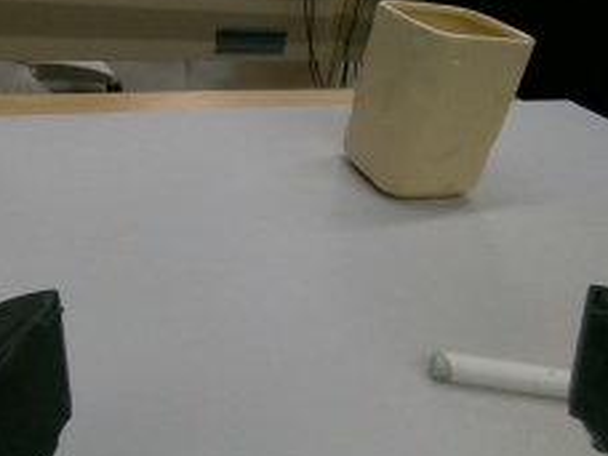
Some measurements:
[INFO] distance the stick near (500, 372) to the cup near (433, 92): 17.2 cm
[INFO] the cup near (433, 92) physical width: 9.7 cm
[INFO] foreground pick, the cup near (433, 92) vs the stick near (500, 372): The stick
